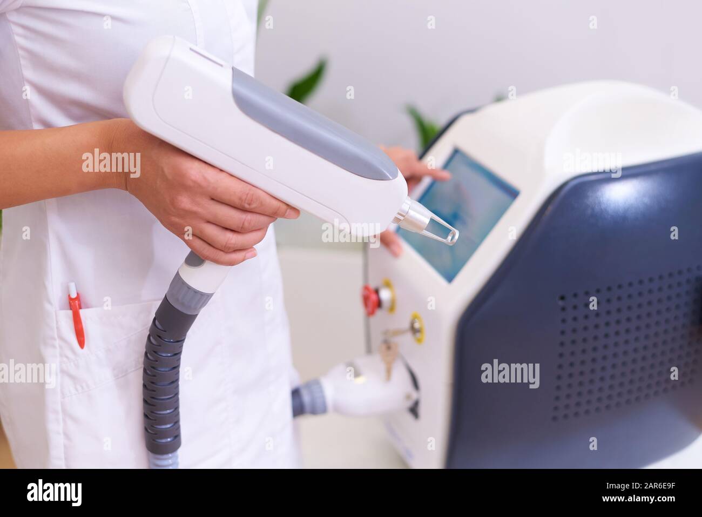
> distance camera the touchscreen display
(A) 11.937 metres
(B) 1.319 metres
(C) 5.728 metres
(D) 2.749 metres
(B)
